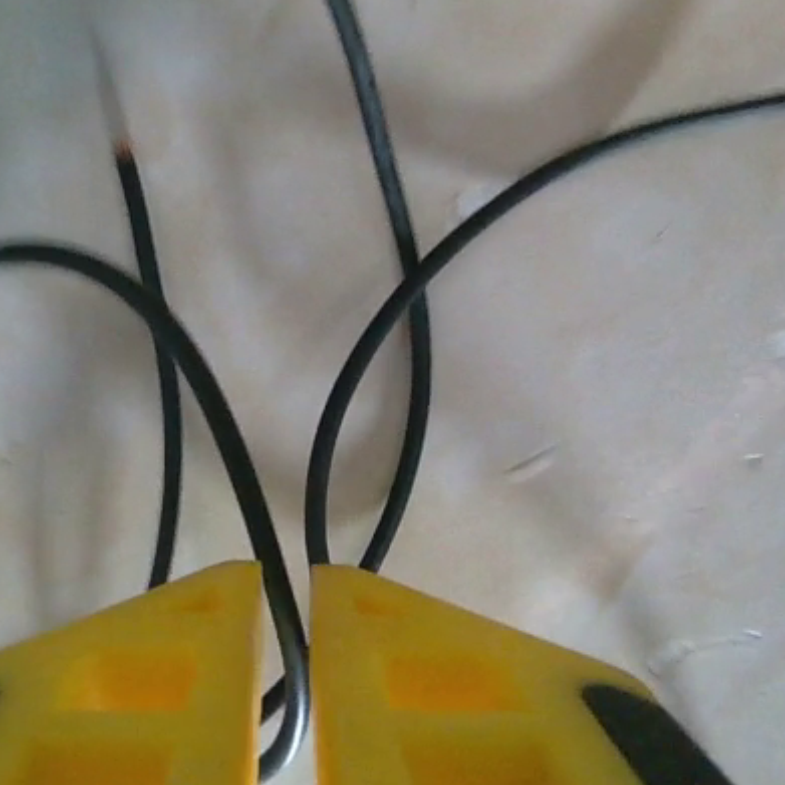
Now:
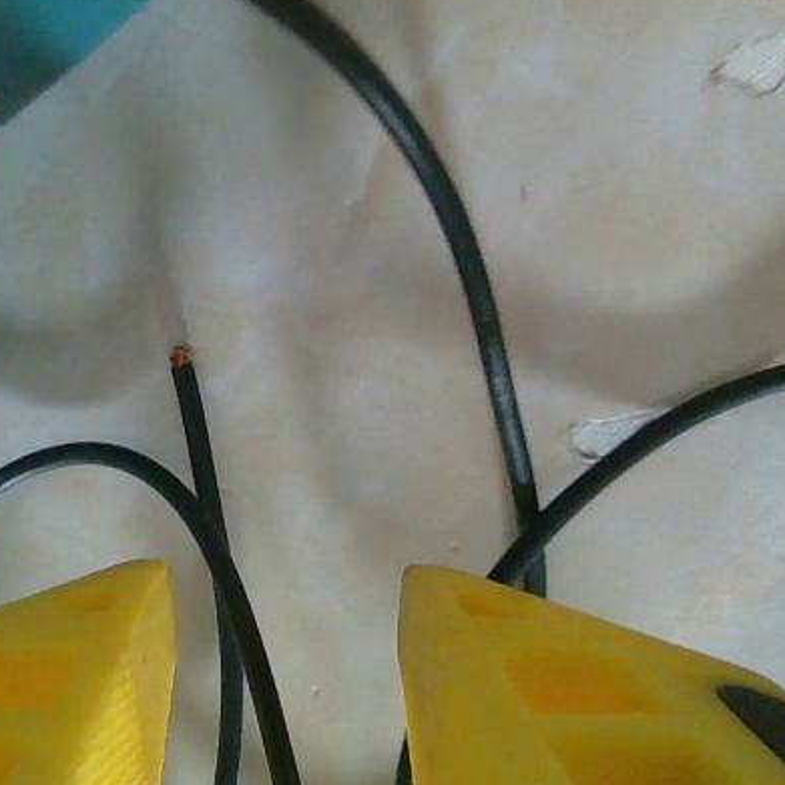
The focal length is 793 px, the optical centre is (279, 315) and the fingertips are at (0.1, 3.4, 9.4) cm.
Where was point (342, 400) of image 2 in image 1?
[262, 186]
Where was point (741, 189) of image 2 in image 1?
out of view
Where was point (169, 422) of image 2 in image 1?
[115, 208]
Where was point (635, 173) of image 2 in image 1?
out of view
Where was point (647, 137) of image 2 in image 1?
out of view
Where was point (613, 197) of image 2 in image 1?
[484, 3]
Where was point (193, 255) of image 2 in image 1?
[129, 57]
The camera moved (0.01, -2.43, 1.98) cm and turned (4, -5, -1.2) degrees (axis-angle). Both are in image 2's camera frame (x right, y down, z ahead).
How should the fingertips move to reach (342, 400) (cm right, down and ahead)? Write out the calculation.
In image 1: (262, 186)
Lens distortion: small
With the camera's turn undone = (262, 186) rotated by (-4, 5, 1.2) degrees = (333, 243)
Parallax in y = 243 − 400 = -157 px
Pixels from centre = 243 − 315 = -72 px
Depth = (focal length × move down − pixels from centre × move ahead) ÷ parallax = (793 × (-2.43) − (-72) × 1.98) ÷ (-157) = (-1926.99 − (-142.56)) ÷ (-157) = -1784.43 ÷ (-157) = 11.4 cm
Right of the camera = (x − centre x) × depth ÷ focal length = (342 − 279) × 11.4 ÷ 793 = 0.9 cm
Down from the camera = (y − centre y) × depth ÷ focal length = (400 − 315) × 11.4 ÷ 793 = 1.2 cm
From the fingertips = (right, down, depth) − fingertips = (0.9, 1.2, 11.4) − (0.1, 3.4, 9.4) = (0.8, -2.2, 2.0) cm
Between the fingers? no
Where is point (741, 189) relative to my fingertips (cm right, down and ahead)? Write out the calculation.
In image 1: out of view, so can't triangulate
Estimated depth ≈ 10.1 cm
Right of the camera = (x − centre x) × depth ÷ focal length = (741 − 279) × 10.1 ÷ 793 = 5.9 cm
Down from the camera = (y − centre y) × depth ÷ focal length = (189 − 315) × 10.1 ÷ 793 = -1.6 cm
From the fingertips = (right, down, depth) − fingertips = (5.9, -1.6, 10.1) − (0.1, 3.4, 9.4) = (5.8, -5.0, 0.7) cm
Between the fingers? no
